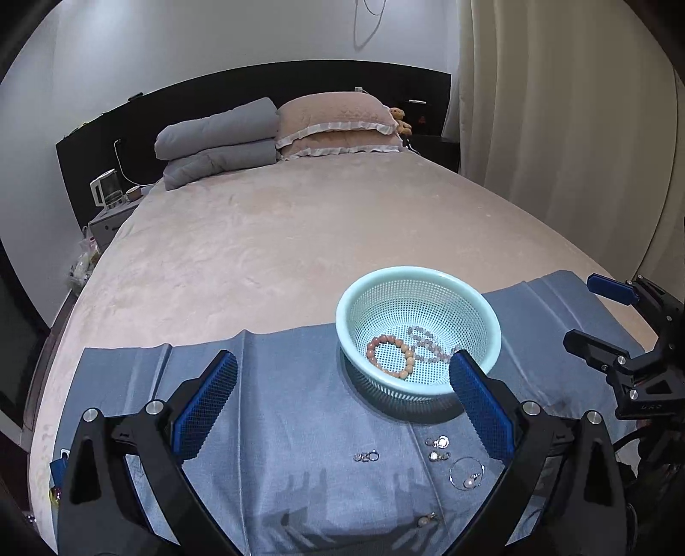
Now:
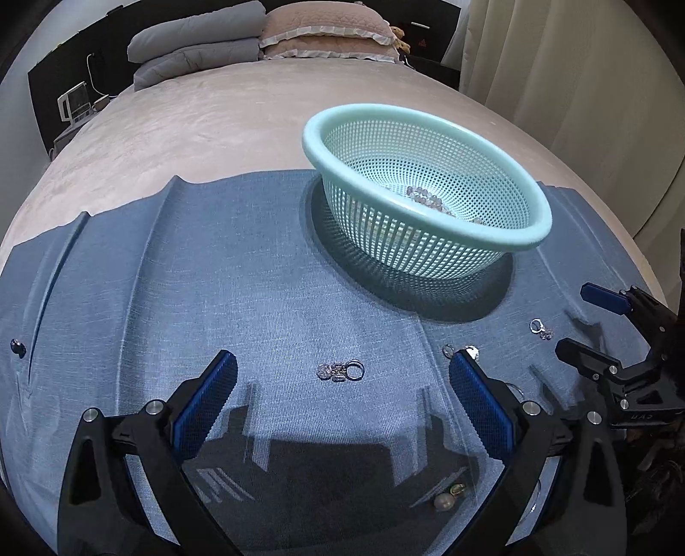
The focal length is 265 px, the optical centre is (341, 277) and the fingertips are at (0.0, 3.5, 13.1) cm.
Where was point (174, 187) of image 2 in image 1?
[246, 340]
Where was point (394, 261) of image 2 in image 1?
[394, 396]
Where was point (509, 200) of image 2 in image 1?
[477, 328]
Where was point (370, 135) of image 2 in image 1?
[380, 294]
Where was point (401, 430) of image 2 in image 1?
[400, 485]
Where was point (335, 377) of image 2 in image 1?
[363, 459]
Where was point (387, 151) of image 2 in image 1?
[394, 300]
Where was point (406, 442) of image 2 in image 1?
[402, 491]
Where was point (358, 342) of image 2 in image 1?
[375, 441]
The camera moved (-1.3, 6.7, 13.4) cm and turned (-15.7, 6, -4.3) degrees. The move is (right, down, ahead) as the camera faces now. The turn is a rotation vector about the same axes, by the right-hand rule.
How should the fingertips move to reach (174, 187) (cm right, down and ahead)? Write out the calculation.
Match in image 1: (246, 340)
Lens distortion: too large to triangulate
Depth: about 20.9 cm
Right of the camera: about -16.2 cm
Down from the camera: about -8.8 cm
From the fingertips = (right, down, depth) - fingertips = (-16.2, -8.8, 20.9) - (0.0, 3.5, 13.1) = (-16.2, -12.3, 7.8) cm
If I closed now, would that point be between the fingertips? no
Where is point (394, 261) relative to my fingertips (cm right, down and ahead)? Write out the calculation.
Match in image 1: (394, 396)
Lens distortion: too large to triangulate
Depth: about 17.5 cm
Right of the camera = (x - centre x) * depth / focal length = (394 - 341) * 17.5 / 265 = 3.5 cm
Down from the camera = (y - centre y) * depth / focal length = (261 - 277) * 17.5 / 265 = -1.1 cm
From the fingertips = (right, down, depth) - fingertips = (3.5, -1.1, 17.5) - (0.0, 3.5, 13.1) = (3.5, -4.6, 4.4) cm
If I closed now, would that point be between the fingertips? no
